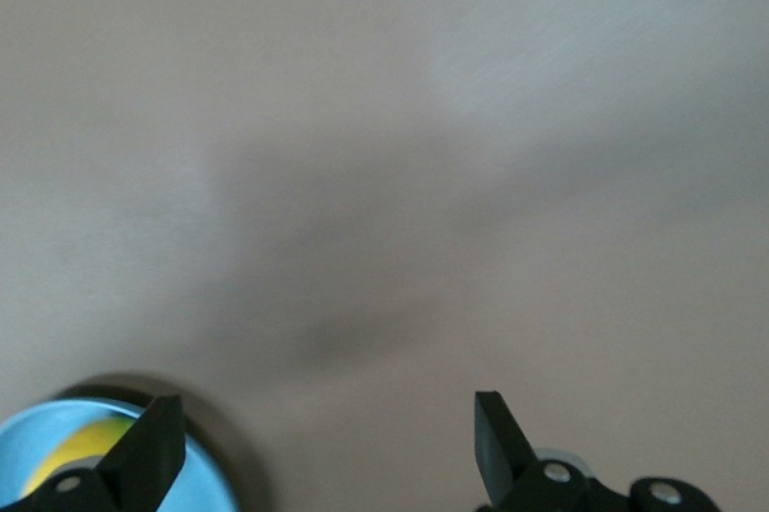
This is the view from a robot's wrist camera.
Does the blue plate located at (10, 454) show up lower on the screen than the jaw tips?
Yes.
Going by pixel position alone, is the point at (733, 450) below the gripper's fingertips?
Yes.
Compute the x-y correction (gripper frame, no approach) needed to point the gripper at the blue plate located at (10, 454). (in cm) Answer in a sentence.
The sideways and vertical offset from the gripper's axis to the blue plate located at (10, 454) is 22.2 cm to the left and 11.4 cm down.
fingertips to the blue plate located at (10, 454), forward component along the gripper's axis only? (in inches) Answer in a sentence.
In the gripper's forward direction, the gap from the tips to the blue plate located at (10, 454) measures 5.9 in.
